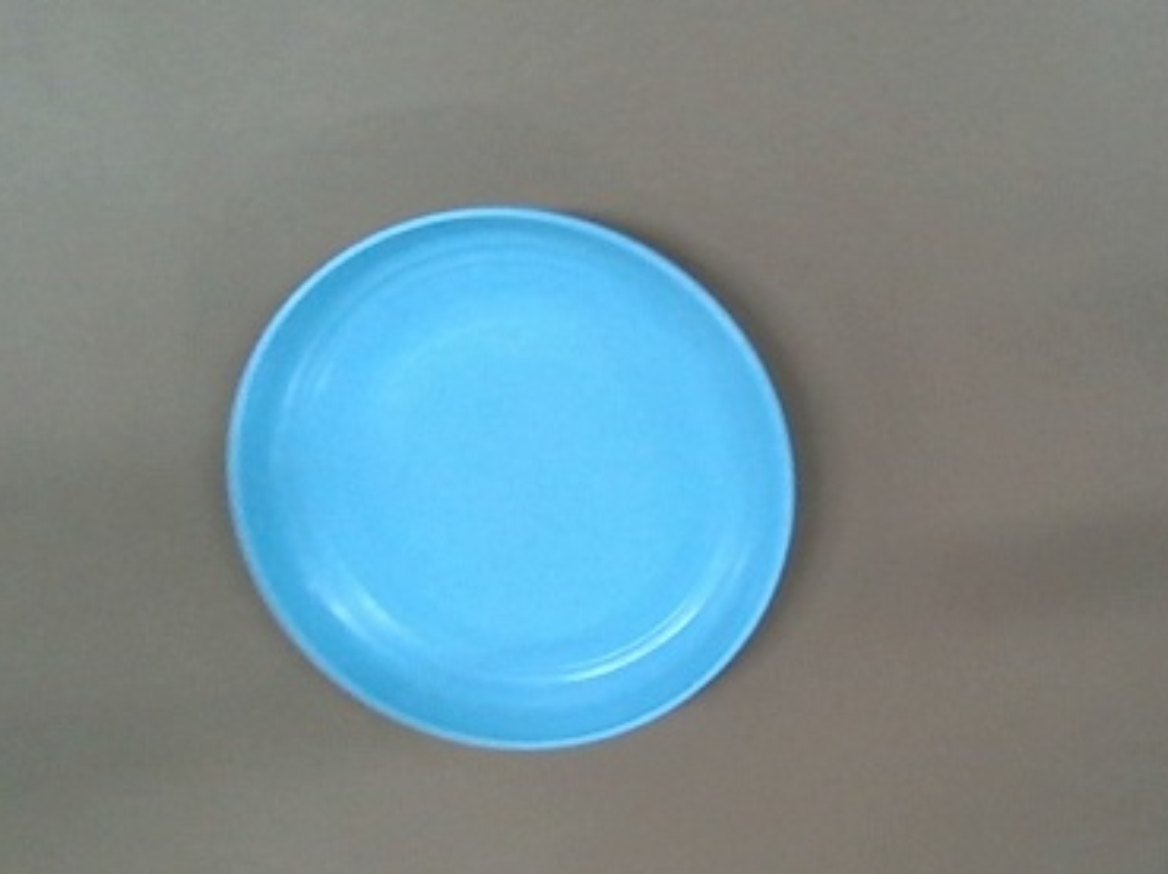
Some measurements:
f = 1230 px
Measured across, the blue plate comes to 19.7 centimeters.
